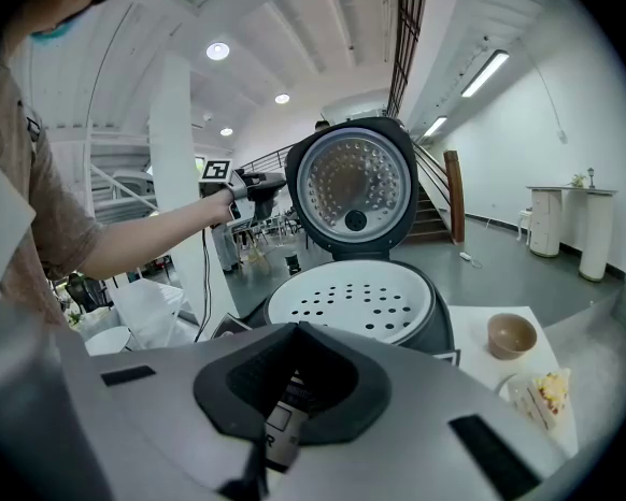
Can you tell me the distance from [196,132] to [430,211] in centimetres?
790.8

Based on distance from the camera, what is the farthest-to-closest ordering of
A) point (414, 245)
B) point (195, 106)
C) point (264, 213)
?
point (195, 106) > point (414, 245) > point (264, 213)

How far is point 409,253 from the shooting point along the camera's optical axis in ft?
6.698

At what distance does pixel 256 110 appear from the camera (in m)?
5.464

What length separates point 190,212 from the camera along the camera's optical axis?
266 millimetres

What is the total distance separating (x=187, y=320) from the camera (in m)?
1.450

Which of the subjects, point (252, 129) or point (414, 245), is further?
point (252, 129)

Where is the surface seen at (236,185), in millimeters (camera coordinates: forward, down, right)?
(286, -128, -151)

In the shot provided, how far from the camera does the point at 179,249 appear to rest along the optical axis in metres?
0.863

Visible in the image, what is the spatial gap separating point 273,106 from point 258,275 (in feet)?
23.279

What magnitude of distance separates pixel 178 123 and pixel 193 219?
1162 mm

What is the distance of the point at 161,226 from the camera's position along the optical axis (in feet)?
0.804

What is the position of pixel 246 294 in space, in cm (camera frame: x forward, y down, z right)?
(201.0, 58.2, -86.6)

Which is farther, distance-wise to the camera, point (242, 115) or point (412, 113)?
point (242, 115)

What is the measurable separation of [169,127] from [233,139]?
7539 mm

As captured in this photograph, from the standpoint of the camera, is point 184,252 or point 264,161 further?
point 264,161

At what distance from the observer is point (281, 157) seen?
20.410 ft

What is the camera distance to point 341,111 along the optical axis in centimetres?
533.9

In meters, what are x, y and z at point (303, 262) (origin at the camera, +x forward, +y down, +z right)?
(2.627, 0.202, -0.147)

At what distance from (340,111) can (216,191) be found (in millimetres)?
7625

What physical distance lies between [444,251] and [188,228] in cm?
249.3

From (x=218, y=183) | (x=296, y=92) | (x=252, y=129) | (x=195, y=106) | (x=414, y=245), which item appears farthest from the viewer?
(x=252, y=129)

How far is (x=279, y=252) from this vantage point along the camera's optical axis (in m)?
3.606
